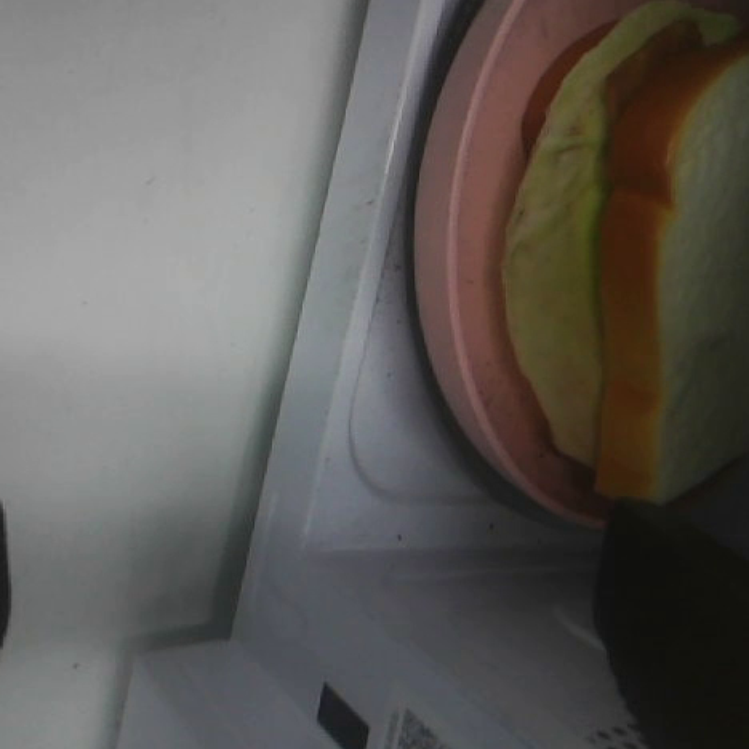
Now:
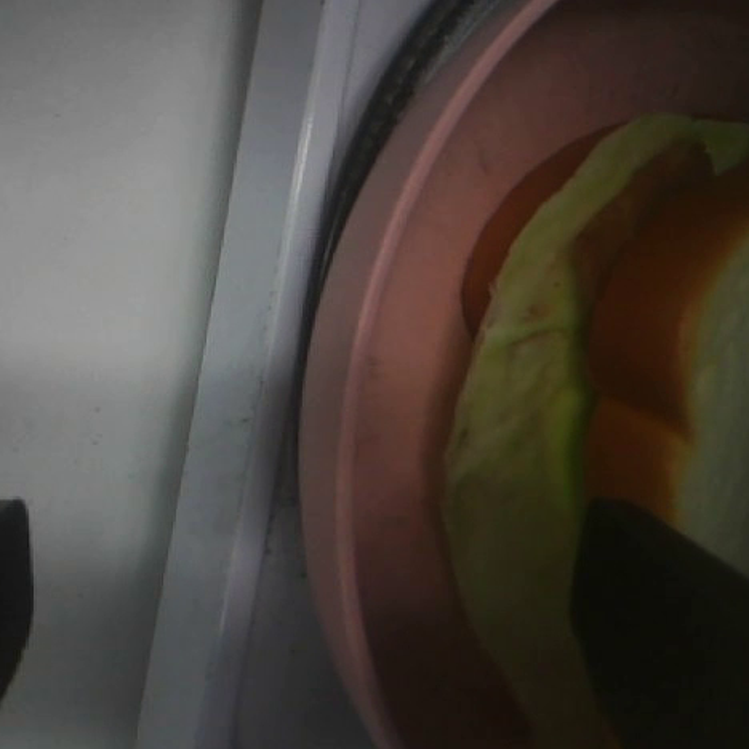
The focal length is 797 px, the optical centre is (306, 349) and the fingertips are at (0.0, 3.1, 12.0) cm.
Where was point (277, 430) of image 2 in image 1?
[391, 215]
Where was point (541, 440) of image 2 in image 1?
[572, 223]
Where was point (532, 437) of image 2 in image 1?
[566, 220]
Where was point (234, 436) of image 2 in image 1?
[360, 215]
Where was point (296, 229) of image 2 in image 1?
[415, 66]
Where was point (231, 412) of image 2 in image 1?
[357, 199]
